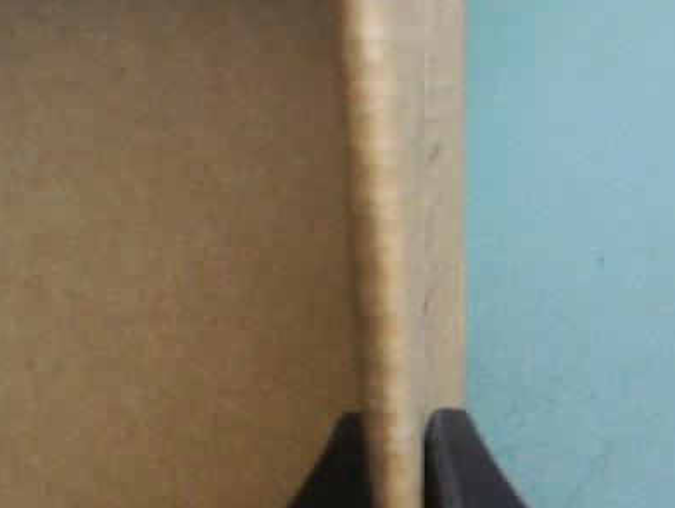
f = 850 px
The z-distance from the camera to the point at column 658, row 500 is 37 centimetres.
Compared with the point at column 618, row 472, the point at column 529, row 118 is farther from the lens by 7 centimetres.
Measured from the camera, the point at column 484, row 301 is 42 centimetres away.
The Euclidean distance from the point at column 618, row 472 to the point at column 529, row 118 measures 19 centimetres.
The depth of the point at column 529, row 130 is 45 centimetres.
